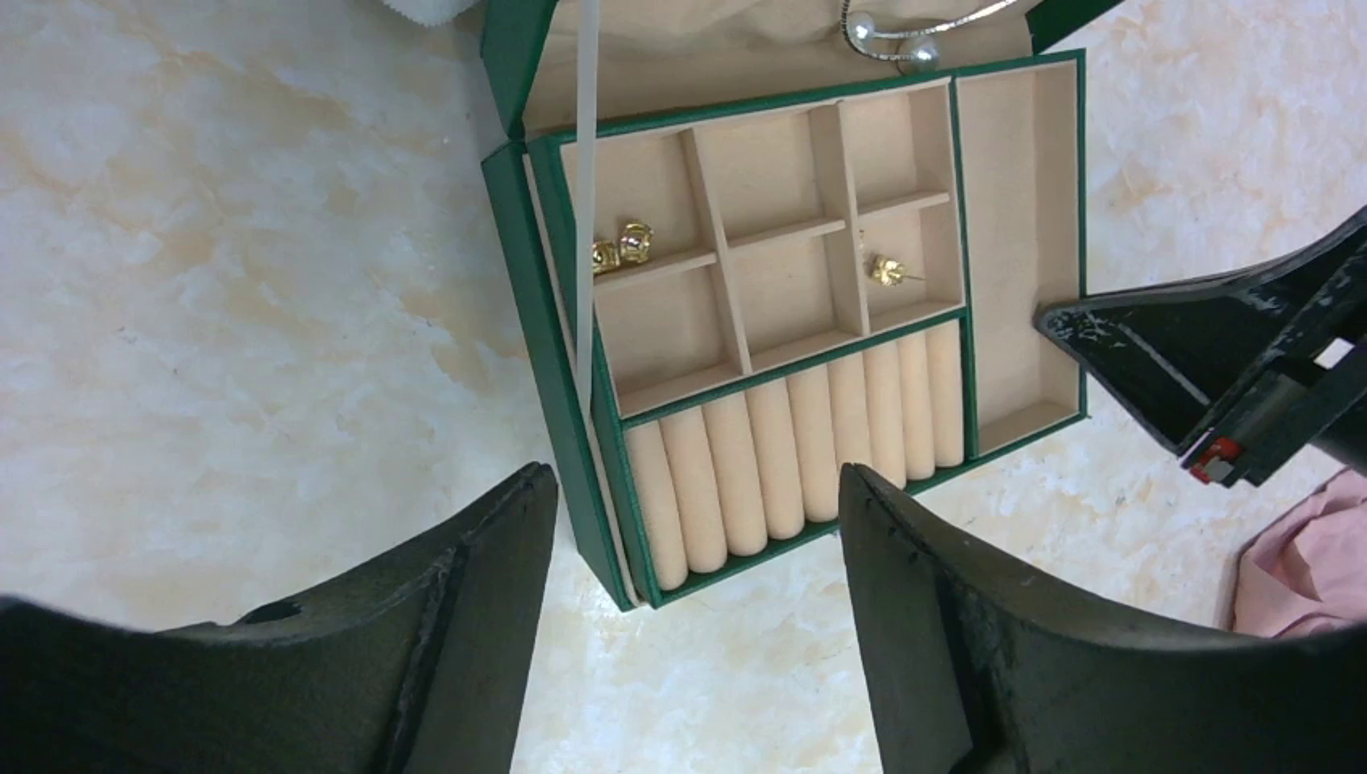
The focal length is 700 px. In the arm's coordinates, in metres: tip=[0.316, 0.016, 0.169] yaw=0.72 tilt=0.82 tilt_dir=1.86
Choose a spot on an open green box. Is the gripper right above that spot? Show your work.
Open green box: pixel (553, 331)
Going straight down, the gripper lands at: (594, 415)
Gap right in the image ≈ -0.008 m
Gap up in the image ≈ 0.026 m
Image right, in the arm's axes = (cos(yaw), sin(yaw)) = (cos(0.72), sin(0.72)) = (0.752, 0.659)
Image up, in the arm's axes = (-sin(yaw), cos(yaw)) = (-0.659, 0.752)
Move = gap right · image right + gap up · image up = -0.008 · (0.752, 0.659) + 0.026 · (-0.659, 0.752) = (-0.023, 0.014) m
Goal = tip + move = (0.316, 0.016) + (-0.023, 0.014) = (0.293, 0.030) m
Distance to move = √((-0.023)² + 0.014²) = 0.027 m
Lined up (within 0.02 m)? 0.027 ≥ 0.02, so no
